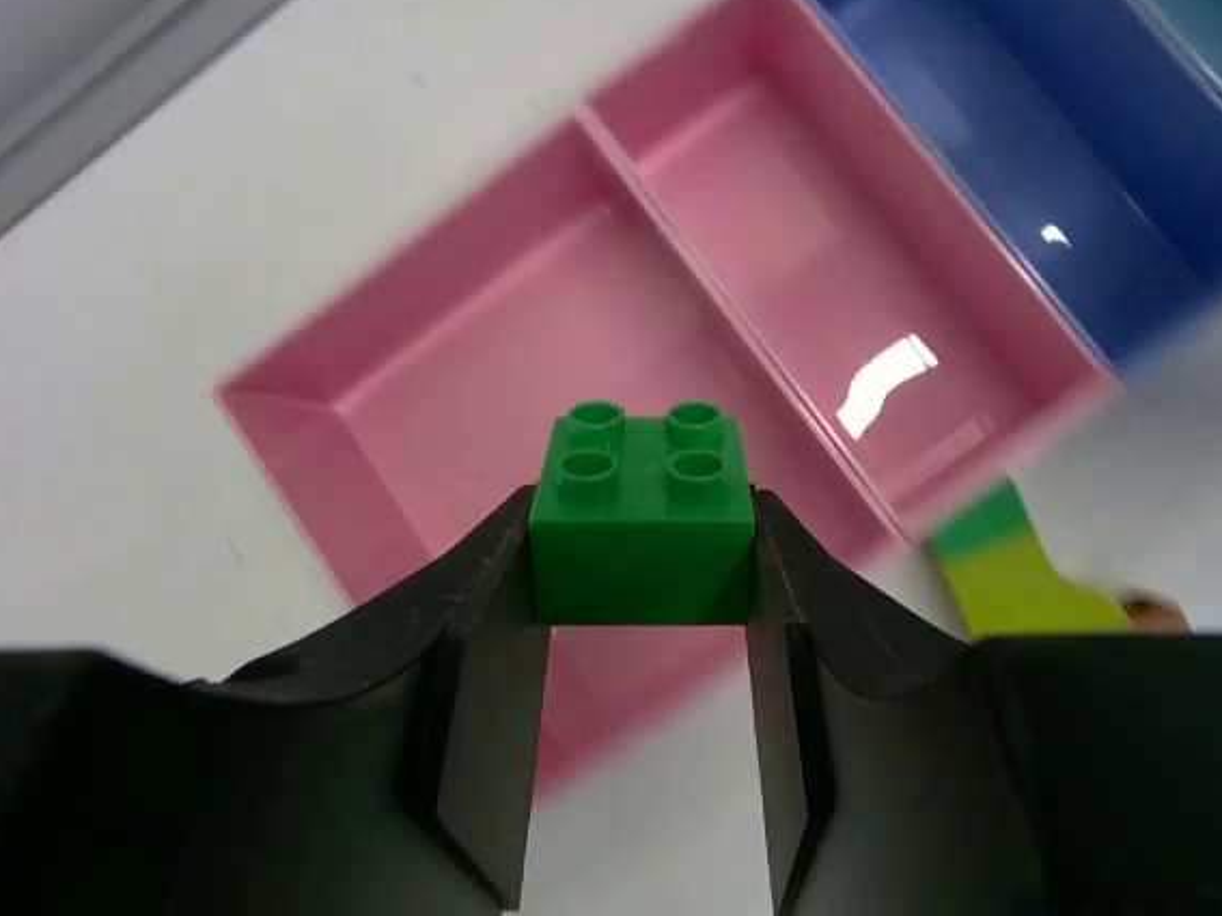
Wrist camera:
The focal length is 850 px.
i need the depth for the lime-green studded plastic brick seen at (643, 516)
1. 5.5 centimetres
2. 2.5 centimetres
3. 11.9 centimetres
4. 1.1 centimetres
3. 11.9 centimetres
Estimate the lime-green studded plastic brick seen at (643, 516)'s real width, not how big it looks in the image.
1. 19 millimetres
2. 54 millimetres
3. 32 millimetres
3. 32 millimetres
